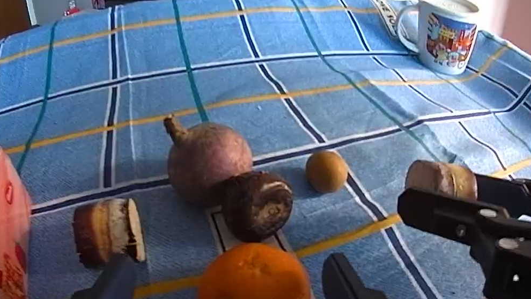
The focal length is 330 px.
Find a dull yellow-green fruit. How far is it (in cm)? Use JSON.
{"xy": [324, 168], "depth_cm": 18.9}
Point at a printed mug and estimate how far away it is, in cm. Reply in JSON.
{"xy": [447, 30], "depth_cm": 31.1}
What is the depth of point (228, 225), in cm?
16.5
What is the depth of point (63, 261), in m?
0.163
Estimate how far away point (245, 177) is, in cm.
16.3
